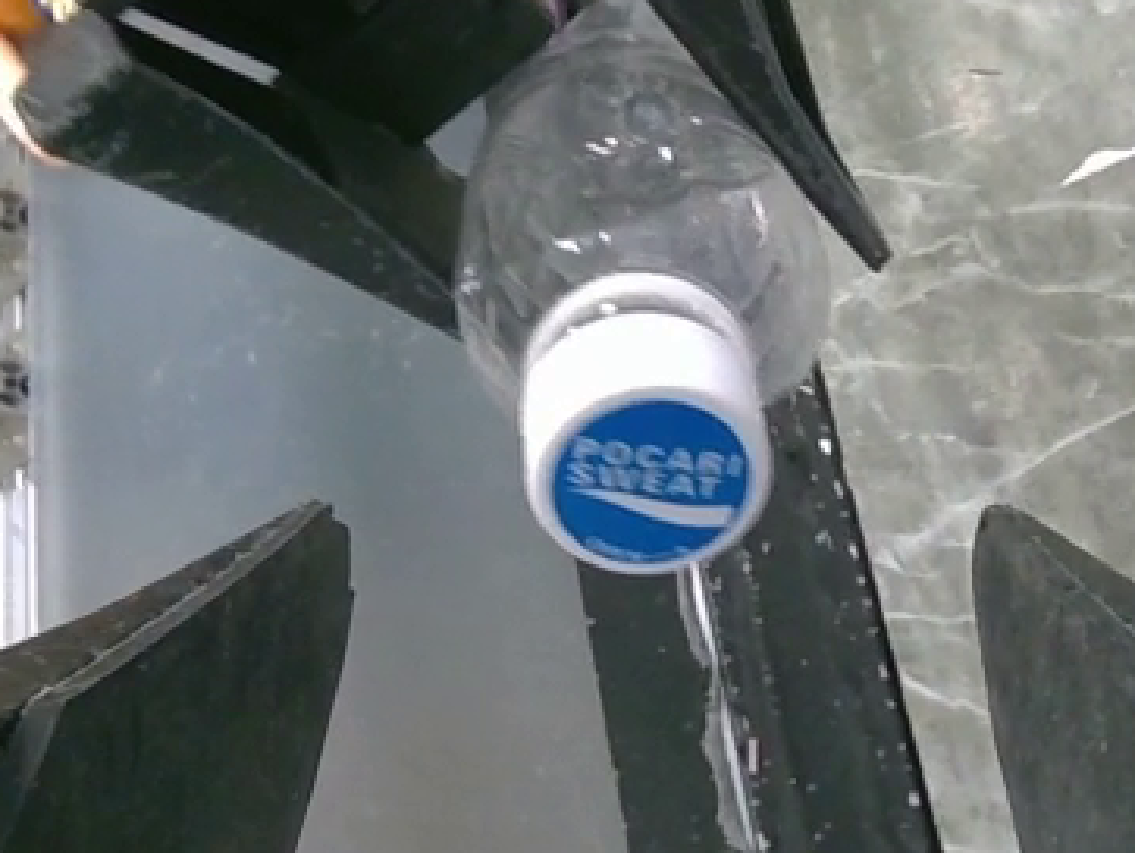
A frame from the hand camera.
The blue label at (656, 478) width (centimetres)?
2.3 centimetres
Could you tell me whether the white cap at (641, 415) would fit into a gap 1 centimetre wide? True or false?
false
Quick check: how far is the white cap at (641, 415) from the blue label at (656, 478) (centimetres)?
0.9 centimetres
